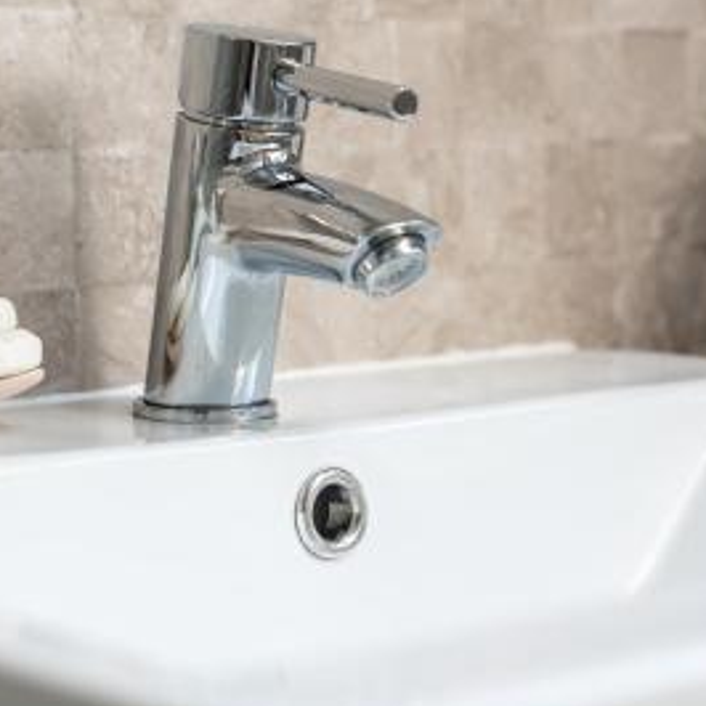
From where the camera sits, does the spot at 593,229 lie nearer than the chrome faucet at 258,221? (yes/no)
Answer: No
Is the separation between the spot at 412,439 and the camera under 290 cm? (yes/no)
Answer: Yes
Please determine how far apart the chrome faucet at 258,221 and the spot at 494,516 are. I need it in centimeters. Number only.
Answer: 15.1
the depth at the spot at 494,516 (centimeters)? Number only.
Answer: 120.5
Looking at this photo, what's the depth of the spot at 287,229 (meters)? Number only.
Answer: 1.158
